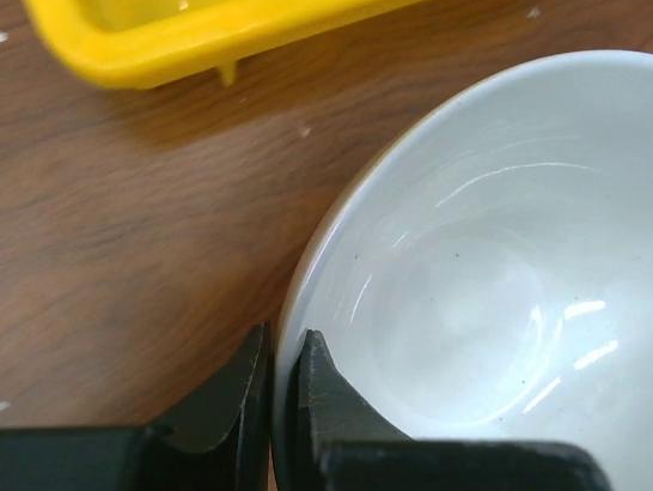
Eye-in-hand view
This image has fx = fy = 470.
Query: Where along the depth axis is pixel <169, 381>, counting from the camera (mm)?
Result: 188 mm
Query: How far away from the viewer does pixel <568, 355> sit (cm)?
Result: 20.5 cm
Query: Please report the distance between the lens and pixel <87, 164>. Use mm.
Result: 181 mm
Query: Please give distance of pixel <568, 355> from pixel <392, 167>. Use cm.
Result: 13.6 cm
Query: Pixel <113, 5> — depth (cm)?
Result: 17.7 cm
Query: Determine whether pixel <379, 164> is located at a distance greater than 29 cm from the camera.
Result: no
